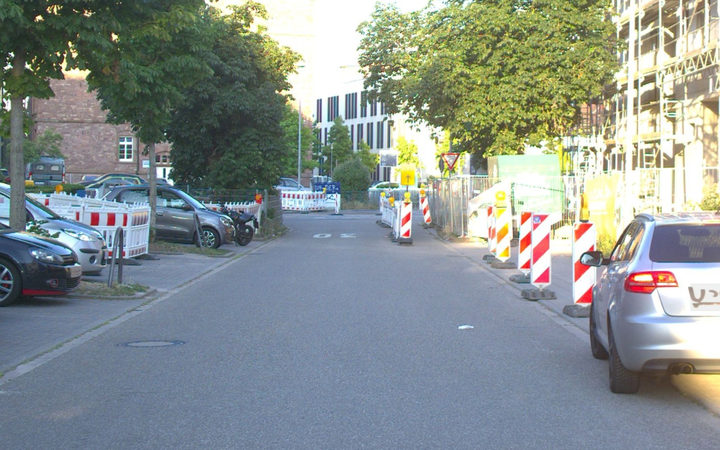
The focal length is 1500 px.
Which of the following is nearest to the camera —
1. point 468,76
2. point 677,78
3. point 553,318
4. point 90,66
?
point 553,318

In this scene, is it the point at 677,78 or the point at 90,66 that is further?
the point at 677,78

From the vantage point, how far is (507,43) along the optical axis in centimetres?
4787

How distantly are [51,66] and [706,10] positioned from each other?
27.0 metres

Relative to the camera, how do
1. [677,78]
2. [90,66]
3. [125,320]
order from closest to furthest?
[125,320] → [90,66] → [677,78]

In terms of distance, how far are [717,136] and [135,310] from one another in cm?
2745

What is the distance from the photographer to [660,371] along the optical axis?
35.5ft

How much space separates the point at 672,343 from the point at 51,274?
10177 millimetres

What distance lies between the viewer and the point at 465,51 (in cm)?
5023

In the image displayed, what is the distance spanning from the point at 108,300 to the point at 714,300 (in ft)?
38.3

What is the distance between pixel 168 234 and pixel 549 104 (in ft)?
56.8

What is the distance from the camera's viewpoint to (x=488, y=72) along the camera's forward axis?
160 ft

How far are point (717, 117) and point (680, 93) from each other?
21.1 feet

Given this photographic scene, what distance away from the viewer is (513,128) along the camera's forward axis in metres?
53.3

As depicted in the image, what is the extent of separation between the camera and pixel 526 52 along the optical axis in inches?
1848

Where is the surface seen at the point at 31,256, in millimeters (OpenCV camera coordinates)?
(-4146, 402, 19021)

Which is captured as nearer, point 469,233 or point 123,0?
point 123,0

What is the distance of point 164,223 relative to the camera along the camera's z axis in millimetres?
35344

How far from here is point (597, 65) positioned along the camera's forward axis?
46.8m

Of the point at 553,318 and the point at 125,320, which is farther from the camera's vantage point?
the point at 553,318

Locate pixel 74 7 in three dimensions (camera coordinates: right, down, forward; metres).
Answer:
(-4.24, -3.21, 22.33)

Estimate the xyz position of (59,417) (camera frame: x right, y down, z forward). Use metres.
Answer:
(-2.10, 1.34, 10.56)

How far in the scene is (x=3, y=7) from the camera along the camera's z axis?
778 inches
